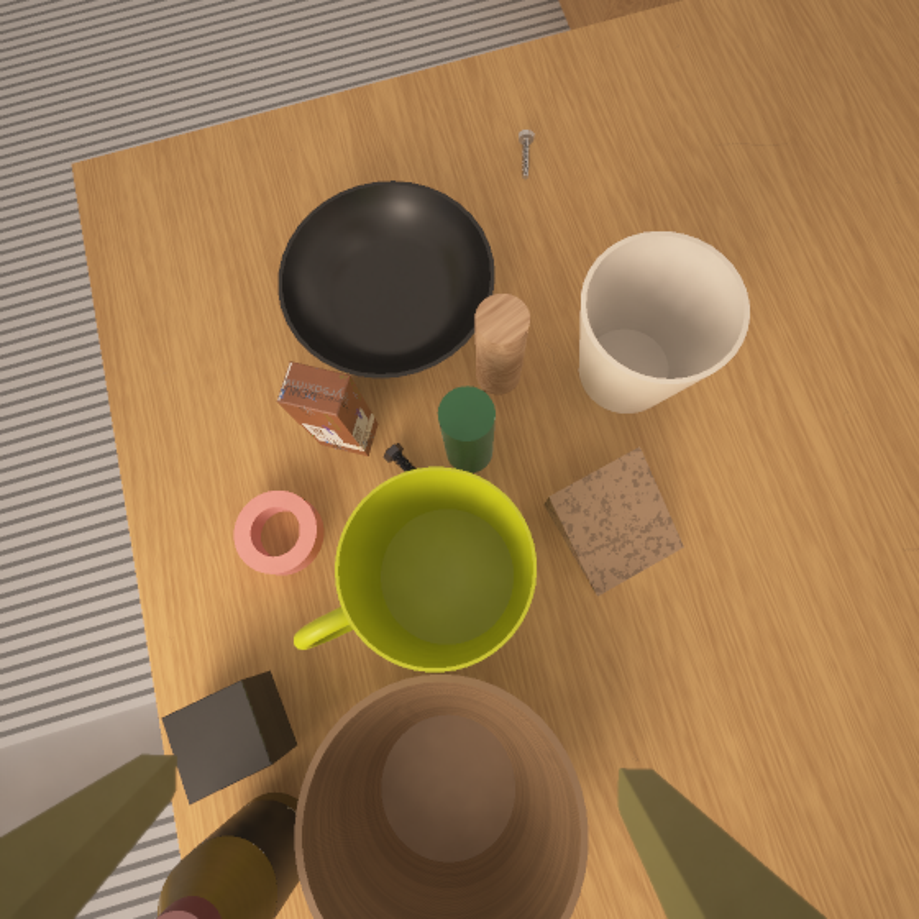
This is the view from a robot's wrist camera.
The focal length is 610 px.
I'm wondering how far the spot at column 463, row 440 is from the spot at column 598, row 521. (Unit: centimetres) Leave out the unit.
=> 11.1
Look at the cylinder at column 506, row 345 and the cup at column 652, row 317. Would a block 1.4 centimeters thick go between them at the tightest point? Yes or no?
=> yes
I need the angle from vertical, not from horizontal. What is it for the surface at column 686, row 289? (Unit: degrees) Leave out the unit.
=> 8
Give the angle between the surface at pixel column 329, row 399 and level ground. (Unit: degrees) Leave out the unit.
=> 0
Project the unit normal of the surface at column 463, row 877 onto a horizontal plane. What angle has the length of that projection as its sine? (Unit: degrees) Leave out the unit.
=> 65
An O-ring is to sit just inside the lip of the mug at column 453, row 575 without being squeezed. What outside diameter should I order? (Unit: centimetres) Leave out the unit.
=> 9.5
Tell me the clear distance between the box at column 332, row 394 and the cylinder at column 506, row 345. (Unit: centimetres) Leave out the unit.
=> 7.6
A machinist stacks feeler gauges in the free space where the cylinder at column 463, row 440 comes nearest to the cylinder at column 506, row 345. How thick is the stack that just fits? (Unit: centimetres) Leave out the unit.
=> 2.8
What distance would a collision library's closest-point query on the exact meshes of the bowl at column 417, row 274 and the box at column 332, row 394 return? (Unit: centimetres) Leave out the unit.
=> 2.0
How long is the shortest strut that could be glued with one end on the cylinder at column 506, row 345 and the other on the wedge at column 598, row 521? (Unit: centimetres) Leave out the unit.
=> 8.0
